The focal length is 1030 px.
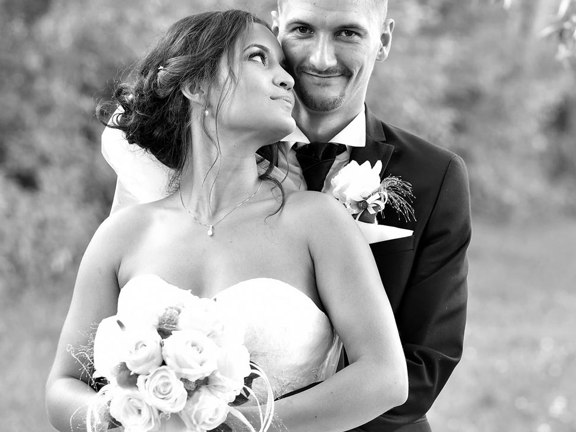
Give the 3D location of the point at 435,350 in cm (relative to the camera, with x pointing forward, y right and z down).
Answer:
(285, 41, 37)

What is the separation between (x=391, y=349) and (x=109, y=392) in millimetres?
695

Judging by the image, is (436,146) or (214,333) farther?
(436,146)

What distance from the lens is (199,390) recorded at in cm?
233

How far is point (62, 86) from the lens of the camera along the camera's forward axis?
402 inches

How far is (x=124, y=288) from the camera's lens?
2.70 m

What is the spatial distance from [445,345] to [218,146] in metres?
0.84

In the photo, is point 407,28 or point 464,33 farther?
point 464,33

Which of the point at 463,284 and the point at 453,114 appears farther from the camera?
the point at 453,114

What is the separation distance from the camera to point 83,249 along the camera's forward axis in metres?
10.3

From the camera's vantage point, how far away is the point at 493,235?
54.5ft

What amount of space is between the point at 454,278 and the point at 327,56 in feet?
2.40

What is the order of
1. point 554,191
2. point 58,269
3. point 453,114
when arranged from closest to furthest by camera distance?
1. point 58,269
2. point 453,114
3. point 554,191

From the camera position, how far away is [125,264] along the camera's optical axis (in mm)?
2810

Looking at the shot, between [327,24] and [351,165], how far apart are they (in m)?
0.45

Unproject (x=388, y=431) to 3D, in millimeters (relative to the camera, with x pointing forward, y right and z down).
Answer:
(2769, 270, 575)

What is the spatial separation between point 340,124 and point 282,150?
211mm

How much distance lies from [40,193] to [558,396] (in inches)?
207

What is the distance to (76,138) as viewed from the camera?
34.5 feet

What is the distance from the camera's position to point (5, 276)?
9.61m

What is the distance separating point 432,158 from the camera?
3058mm

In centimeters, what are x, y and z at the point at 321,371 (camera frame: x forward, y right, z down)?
(278, 9, 42)

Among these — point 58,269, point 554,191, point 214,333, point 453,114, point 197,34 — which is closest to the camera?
point 214,333
